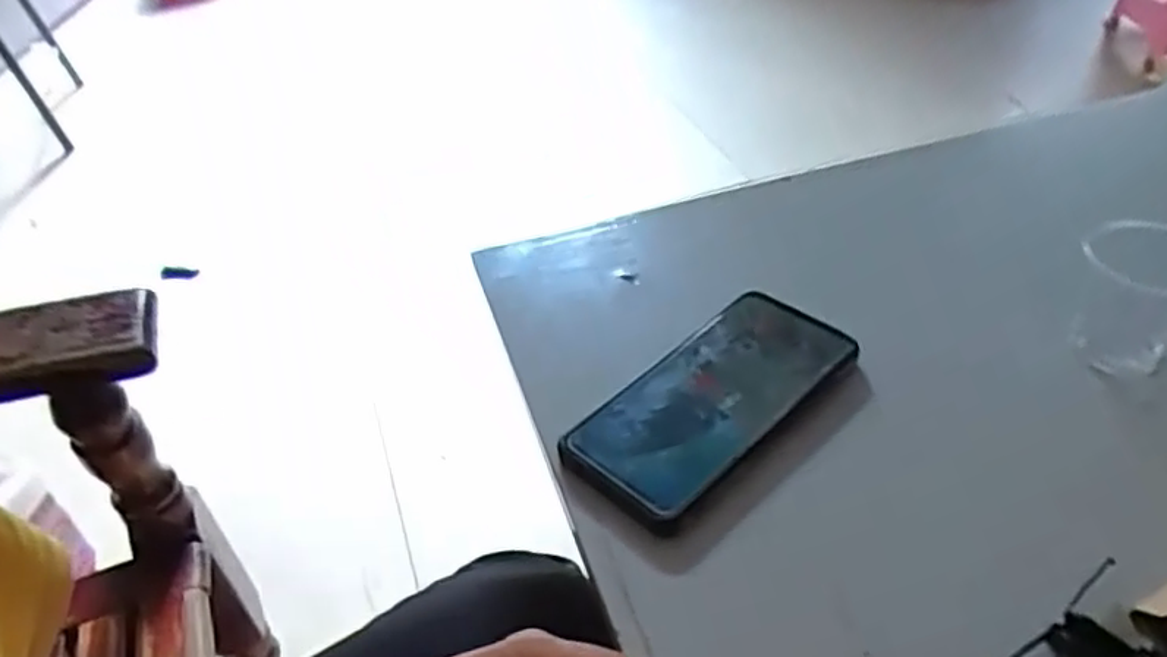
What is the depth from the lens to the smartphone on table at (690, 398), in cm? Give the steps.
Edges: (604, 495), (801, 311)
Actual size parallel to the image plane ~ 14.4 cm
Apparent size = sqrt((801 - 604)**2 + (495 - 311)**2) = 270 px
Focal length ~ 860 px
Depth = focal length * actual size / apparent size = 860 * 14.4 / 270 = 45.9 cm
